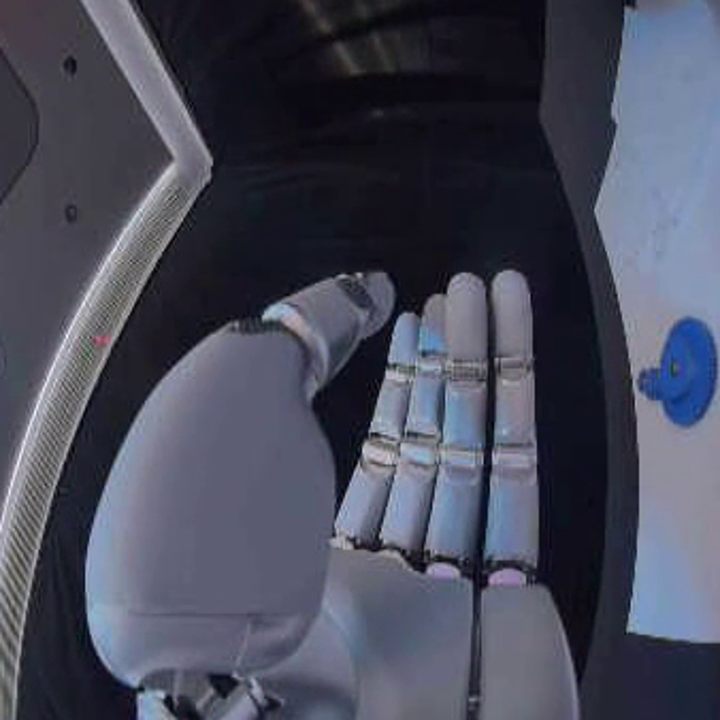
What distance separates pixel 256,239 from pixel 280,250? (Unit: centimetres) 15.4
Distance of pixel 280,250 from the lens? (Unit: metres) 1.011
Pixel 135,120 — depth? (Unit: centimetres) 107.6
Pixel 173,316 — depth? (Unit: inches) 40.5
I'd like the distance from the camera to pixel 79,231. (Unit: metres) 0.919
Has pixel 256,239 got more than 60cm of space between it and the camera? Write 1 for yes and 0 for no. 1
